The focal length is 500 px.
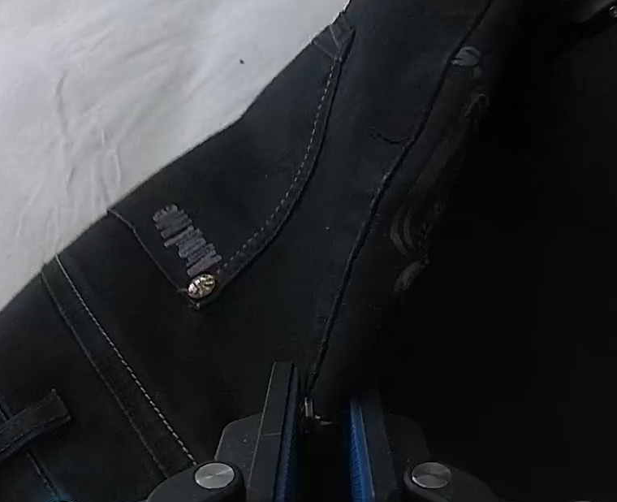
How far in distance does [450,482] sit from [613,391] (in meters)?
0.15

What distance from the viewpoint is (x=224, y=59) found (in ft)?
1.29

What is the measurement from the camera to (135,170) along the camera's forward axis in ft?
1.10

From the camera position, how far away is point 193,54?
41.0 centimetres

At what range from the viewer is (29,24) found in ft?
1.79

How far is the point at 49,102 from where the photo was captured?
416 millimetres

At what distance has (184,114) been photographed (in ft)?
1.19

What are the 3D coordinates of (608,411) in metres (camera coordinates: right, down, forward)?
(0.130, 0.070, 0.183)

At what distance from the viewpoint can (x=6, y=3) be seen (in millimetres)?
629

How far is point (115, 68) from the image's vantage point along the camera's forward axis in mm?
423

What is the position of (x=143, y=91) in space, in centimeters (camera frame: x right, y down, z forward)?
(-13.8, -13.3, 39.2)

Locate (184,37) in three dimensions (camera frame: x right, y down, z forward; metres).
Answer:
(-0.116, -0.198, 0.431)

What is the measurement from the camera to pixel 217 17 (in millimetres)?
443
